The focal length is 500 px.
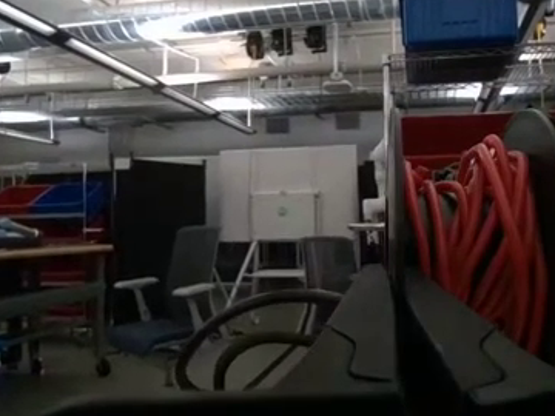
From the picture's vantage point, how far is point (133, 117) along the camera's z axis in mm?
5835

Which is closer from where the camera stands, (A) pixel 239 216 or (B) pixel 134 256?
(B) pixel 134 256

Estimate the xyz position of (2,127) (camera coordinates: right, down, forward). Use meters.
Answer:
(-3.011, -0.903, 6.070)

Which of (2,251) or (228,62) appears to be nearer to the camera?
(2,251)

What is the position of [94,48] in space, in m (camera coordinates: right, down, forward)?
(-1.316, -1.173, 3.900)

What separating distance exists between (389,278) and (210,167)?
5424 millimetres

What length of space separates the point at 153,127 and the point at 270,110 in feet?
4.652

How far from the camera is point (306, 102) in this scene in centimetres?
538.6

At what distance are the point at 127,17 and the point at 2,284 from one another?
212.0cm

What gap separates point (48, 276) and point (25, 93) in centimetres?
250.0

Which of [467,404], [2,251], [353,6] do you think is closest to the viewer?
[467,404]

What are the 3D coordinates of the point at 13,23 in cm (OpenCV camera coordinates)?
(-149.1, -105.7, 311.0)

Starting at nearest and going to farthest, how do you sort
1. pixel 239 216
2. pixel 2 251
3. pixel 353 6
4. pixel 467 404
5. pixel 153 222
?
pixel 467 404
pixel 2 251
pixel 353 6
pixel 153 222
pixel 239 216

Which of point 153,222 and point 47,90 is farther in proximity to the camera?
point 47,90

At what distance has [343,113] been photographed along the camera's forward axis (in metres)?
5.520

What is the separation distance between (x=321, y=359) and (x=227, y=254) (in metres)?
5.367

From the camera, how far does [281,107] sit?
17.959 ft

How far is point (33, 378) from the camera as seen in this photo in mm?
3815

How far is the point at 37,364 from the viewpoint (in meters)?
4.065

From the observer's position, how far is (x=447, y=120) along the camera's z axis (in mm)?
1983

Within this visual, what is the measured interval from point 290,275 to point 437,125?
3.411 metres

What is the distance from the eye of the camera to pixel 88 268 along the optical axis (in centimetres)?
380.9

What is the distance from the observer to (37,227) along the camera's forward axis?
4.941 m
